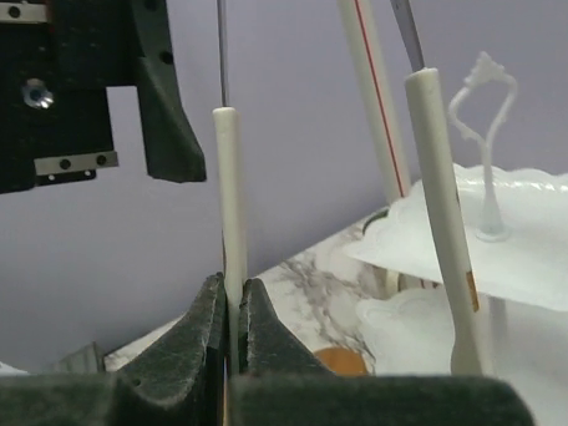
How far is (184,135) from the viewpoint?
225 millimetres

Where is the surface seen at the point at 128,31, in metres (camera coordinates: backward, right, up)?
(-0.261, -0.084, 0.098)

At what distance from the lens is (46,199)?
71.6 cm

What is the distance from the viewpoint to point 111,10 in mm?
262

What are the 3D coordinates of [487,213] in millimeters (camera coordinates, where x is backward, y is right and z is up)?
(-335, 137, -1)

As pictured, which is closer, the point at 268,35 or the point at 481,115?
the point at 268,35

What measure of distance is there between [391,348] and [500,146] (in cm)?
55.9

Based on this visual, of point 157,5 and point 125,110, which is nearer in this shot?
point 157,5

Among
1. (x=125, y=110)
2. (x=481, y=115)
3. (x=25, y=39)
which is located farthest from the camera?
(x=481, y=115)

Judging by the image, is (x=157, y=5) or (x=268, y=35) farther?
(x=268, y=35)

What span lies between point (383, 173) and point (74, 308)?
22.70 inches

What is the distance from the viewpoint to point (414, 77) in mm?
125

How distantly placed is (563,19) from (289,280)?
532 mm

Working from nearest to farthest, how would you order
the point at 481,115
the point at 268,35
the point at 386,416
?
the point at 386,416 → the point at 268,35 → the point at 481,115

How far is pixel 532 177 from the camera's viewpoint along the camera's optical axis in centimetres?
36.3

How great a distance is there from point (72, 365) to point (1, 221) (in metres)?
0.26

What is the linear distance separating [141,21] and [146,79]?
34 millimetres

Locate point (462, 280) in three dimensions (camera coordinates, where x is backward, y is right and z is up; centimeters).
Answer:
(-13.0, 4.7, -1.8)

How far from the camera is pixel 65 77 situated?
25.2cm

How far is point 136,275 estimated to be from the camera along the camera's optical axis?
810 millimetres

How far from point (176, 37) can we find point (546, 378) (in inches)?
25.20

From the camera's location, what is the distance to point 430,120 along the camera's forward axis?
0.409ft

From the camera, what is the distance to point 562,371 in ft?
1.20
